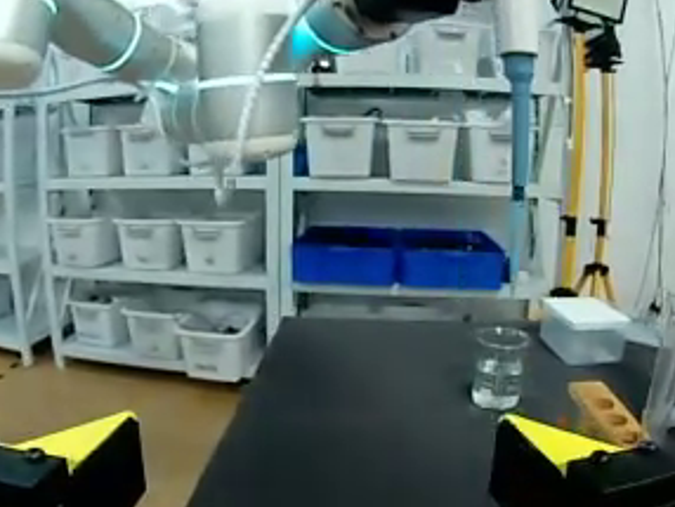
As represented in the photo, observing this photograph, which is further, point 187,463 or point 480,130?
point 480,130

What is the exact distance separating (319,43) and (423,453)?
430 mm

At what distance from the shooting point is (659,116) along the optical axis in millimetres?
2264

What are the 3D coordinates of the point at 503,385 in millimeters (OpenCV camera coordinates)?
(190, 151, 533)

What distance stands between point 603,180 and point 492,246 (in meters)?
0.598

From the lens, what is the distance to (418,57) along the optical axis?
1888mm

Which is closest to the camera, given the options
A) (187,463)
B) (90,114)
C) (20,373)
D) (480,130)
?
(187,463)

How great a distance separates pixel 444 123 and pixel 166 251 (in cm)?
128.7

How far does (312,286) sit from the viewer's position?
202.0 cm

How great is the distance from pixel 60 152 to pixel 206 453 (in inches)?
67.81

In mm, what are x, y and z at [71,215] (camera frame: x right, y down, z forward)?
(-1495, -211, 2525)

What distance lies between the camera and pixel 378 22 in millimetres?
413

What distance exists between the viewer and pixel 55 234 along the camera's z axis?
2.098 metres

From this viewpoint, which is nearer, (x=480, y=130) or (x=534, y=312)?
(x=480, y=130)

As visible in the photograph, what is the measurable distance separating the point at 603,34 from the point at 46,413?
2.881 metres

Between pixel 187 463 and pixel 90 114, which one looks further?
pixel 90 114

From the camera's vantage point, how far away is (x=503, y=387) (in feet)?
1.750

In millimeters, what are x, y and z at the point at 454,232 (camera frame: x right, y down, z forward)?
(584, -106, 2448)

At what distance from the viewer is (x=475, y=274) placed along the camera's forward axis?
1922 mm

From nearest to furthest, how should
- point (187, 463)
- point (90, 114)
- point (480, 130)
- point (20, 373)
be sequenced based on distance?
point (187, 463) → point (480, 130) → point (20, 373) → point (90, 114)

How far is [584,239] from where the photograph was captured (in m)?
2.372

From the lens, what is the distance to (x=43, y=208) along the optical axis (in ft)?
6.895

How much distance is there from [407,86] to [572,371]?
1.477 metres
